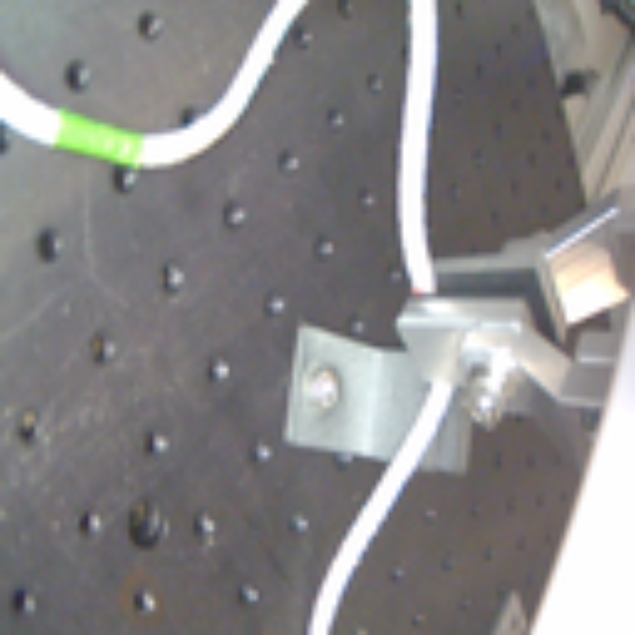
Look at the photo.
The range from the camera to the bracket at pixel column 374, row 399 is 183 mm.
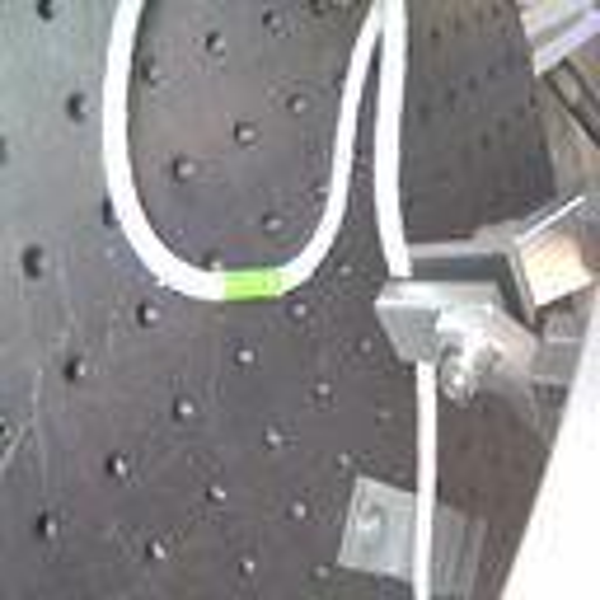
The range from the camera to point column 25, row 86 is 115 mm.
